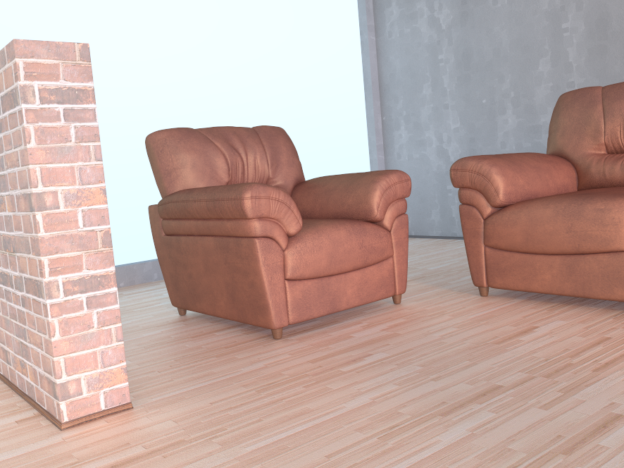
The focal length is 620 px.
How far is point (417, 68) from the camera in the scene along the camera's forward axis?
5.23 m

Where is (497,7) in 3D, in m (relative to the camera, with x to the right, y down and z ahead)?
(1.36, -1.66, 4.59)

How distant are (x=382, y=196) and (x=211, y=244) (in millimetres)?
781

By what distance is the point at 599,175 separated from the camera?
3.01 meters

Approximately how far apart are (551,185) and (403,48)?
8.89 ft

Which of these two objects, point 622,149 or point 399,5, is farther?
point 399,5

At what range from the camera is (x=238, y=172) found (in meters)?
3.07

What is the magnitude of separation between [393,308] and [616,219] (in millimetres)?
991

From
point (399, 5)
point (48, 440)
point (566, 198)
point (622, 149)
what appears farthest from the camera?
point (399, 5)

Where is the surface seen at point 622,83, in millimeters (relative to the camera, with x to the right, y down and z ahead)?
(1542, -748, 3129)

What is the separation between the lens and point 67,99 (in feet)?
5.58

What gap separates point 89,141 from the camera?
174cm

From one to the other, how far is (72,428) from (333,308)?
47.2 inches

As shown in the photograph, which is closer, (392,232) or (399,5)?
(392,232)

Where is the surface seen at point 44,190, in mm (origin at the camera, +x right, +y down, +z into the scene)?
(-721, -116, 1667)

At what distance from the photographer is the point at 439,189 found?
17.1 ft

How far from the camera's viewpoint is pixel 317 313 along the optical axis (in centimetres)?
257

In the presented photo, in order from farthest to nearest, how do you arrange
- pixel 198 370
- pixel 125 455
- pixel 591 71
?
1. pixel 591 71
2. pixel 198 370
3. pixel 125 455

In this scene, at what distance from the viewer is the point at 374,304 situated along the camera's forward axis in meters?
2.95

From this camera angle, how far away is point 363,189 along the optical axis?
2.83 meters

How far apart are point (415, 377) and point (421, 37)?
12.8 ft

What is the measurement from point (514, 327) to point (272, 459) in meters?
1.27

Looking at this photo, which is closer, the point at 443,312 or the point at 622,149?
the point at 443,312
